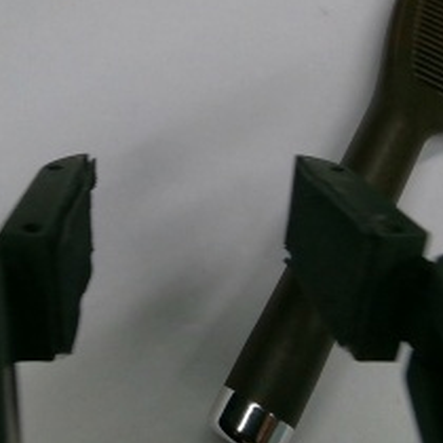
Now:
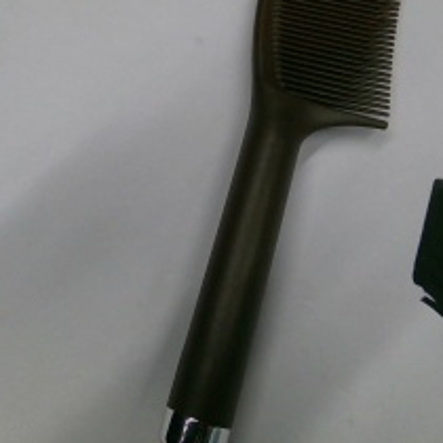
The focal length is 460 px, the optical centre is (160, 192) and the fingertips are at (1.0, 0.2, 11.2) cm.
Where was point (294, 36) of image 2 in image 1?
[437, 30]
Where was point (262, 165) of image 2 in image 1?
[385, 147]
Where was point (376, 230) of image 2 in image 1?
out of view
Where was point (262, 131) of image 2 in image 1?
[388, 115]
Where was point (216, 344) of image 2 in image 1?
[298, 329]
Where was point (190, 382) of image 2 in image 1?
[259, 365]
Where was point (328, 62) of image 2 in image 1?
out of view
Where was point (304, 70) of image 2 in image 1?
out of view
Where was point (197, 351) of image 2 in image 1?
[272, 332]
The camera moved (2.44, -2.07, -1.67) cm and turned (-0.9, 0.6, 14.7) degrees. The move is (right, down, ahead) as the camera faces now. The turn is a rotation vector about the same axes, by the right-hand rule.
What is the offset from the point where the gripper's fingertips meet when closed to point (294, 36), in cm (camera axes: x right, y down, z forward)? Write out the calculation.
Match in image 1: (437, 30)
Lens distortion: small
Corrected for the turn = (437, 30) rotated by (0.9, -0.6, -14.7) degrees = (381, -42)
Disparity in x = 381 − 294 = 87 px
Pixels from centre = 381 − 160 = 221 px
Depth = (focal length × move right − pixels from centre × move ahead) / disparity = (460 × 2.44 − 221 × (-1.67)) / 87 = (1122.4 − (-369.07)) / 87 = 1491.47 / 87 = 17.1 cm
Right of the camera = (x − centre x) × depth / focal length = (294 − 160) × 17.1 / 460 = 5.0 cm
Down from the camera = (y − centre y) × depth / focal length = (36 − 192) × 17.1 / 460 = -5.8 cm
From the fingertips = (right, down, depth) − fingertips = (5.0, -5.8, 17.1) − (1.0, 0.2, 11.2) = (4.0, -6.0, 5.9) cm
Would the fingertips close on that exact spot? no
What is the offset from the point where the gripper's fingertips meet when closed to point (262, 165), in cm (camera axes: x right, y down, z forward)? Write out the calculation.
Match in image 1: (385, 147)
Lens distortion: small
Corrected for the turn = (385, 147) rotated by (0.9, -0.6, -14.7) degrees = (360, 85)
Disparity in x = 360 − 262 = 98 px
Pixels from centre = 360 − 160 = 200 px
Depth = (focal length × move right − pixels from centre × move ahead) / disparity = (460 × 2.44 − 200 × (-1.67)) / 98 = (1122.4 − (-334)) / 98 = 1456.4 / 98 = 14.9 cm
Right of the camera = (x − centre x) × depth / focal length = (262 − 160) × 14.9 / 460 = 3.3 cm
Down from the camera = (y − centre y) × depth / focal length = (165 − 192) × 14.9 / 460 = -0.9 cm
From the fingertips = (right, down, depth) − fingertips = (3.3, -0.9, 14.9) − (1.0, 0.2, 11.2) = (2.3, -1.1, 3.7) cm
Would the fingertips close on that exact spot? no
